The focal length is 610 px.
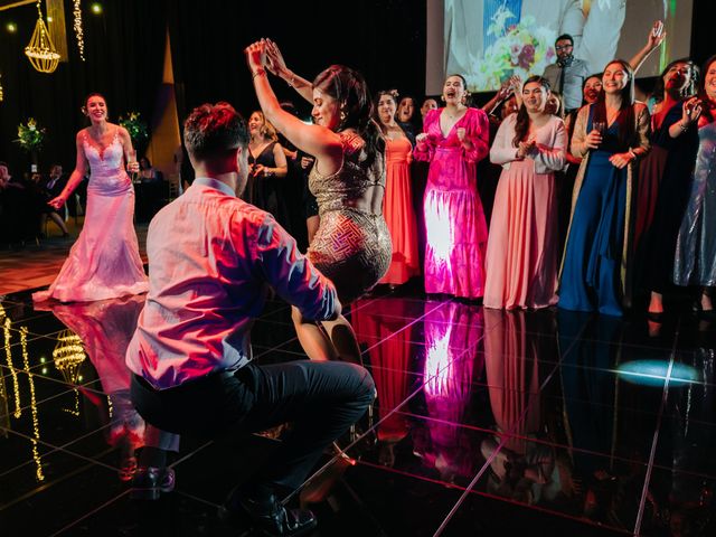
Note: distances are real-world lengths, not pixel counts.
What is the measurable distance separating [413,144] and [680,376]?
3.65 metres

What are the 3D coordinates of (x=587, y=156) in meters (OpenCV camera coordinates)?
(1.74, -0.85, 4.65)

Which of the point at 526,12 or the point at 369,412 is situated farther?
the point at 526,12

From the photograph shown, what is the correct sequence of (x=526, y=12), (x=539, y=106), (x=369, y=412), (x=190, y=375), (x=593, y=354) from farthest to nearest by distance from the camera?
(x=526, y=12), (x=539, y=106), (x=593, y=354), (x=369, y=412), (x=190, y=375)

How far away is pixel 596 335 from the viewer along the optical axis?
13.8 ft

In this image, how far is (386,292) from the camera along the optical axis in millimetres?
5680

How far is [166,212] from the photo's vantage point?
1.71 m

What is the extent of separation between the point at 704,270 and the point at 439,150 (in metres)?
2.29

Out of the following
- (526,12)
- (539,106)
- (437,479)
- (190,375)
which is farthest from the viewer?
(526,12)

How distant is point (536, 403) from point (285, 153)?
4478mm

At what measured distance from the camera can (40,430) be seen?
2787 millimetres

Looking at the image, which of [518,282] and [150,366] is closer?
[150,366]

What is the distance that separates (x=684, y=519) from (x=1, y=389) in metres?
3.27

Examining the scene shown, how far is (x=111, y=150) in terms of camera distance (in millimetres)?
5402

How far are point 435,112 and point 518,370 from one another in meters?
2.55

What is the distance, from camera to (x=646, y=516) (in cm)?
206

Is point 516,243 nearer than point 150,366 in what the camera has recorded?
No

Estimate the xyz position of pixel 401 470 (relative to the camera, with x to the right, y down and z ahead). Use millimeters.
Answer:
(168, 786, 2385)

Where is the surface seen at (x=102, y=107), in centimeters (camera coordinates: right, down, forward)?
(-220, -138, 527)

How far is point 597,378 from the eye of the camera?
11.0ft

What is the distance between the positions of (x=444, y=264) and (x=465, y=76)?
157 inches

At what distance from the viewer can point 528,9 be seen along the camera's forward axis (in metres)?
7.67

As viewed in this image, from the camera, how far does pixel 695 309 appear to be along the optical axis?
4.89 metres
